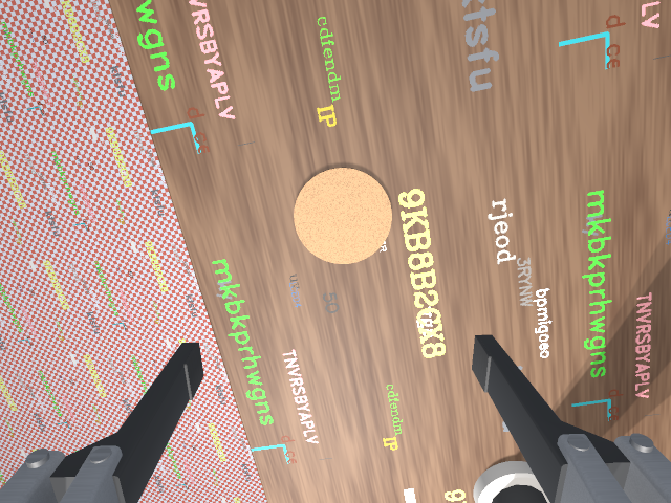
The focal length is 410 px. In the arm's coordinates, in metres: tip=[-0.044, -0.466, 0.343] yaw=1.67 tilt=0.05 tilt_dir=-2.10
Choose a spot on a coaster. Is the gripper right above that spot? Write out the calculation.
Coaster: pixel (343, 215)
Going straight down, the gripper lands at: (344, 216)
Error right in the image ≈ -0.002 m
Error up in the image ≈ 0.000 m
Image right, in the arm's axes = (cos(yaw), sin(yaw)) = (cos(1.67), sin(1.67)) = (-0.099, 0.995)
Image up, in the arm's axes = (-sin(yaw), cos(yaw)) = (-0.995, -0.099)
Move = error right × image right + error up × image up = -0.002 × (-0.099, 0.995) + 0.000 × (-0.995, -0.099) = (0.000, -0.002) m
New position = tip + move = (-0.044, -0.466) + (0.000, -0.002) = (-0.044, -0.468) m
Distance to move = √(0.000² + (-0.002)²) = 0.002 m
Lined up (within 0.02 m)? 0.002 < 0.02, so yes
